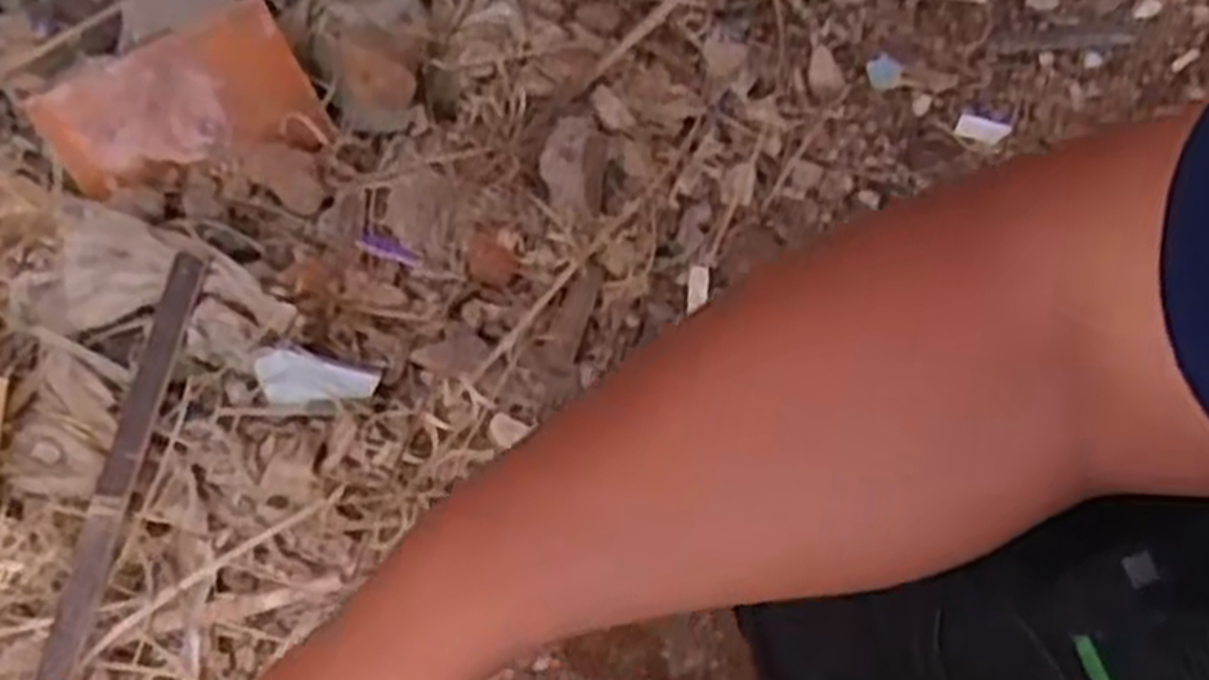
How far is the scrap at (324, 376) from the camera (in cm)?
88.9
